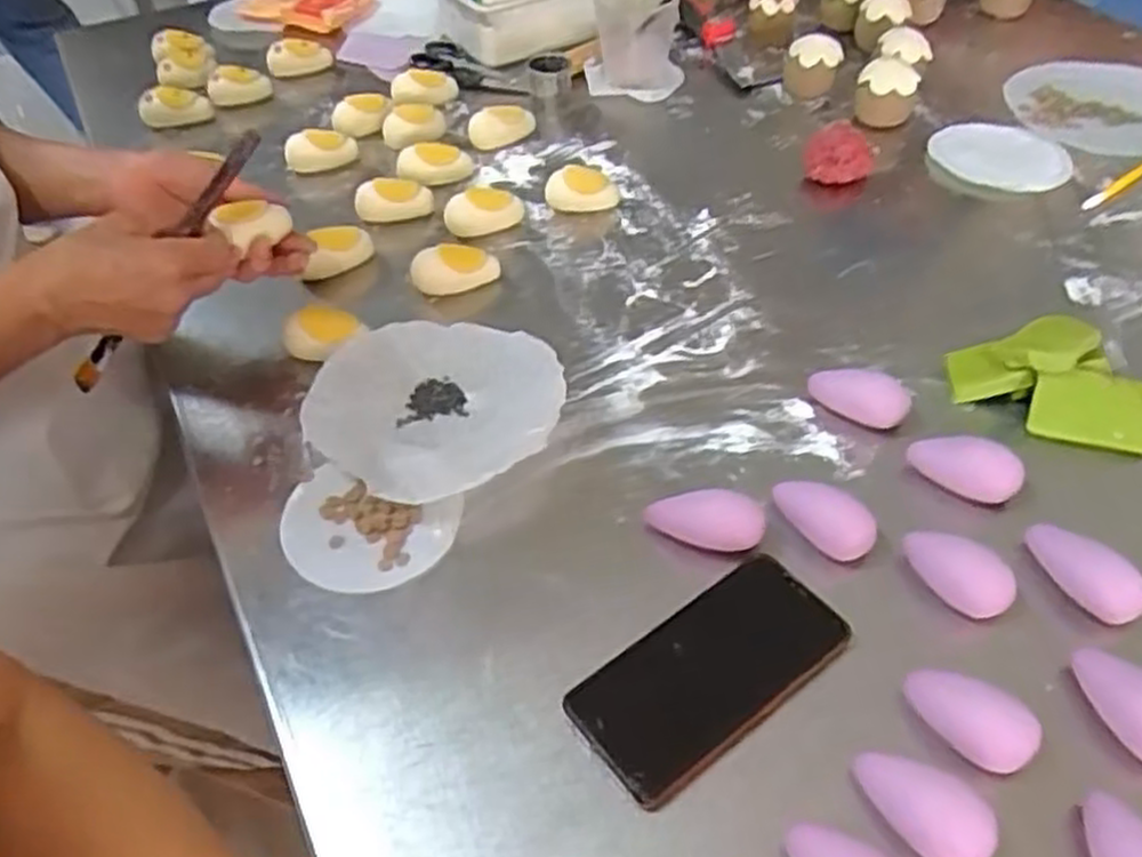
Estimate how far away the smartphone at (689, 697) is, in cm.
48.9
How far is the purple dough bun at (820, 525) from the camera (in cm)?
55.0
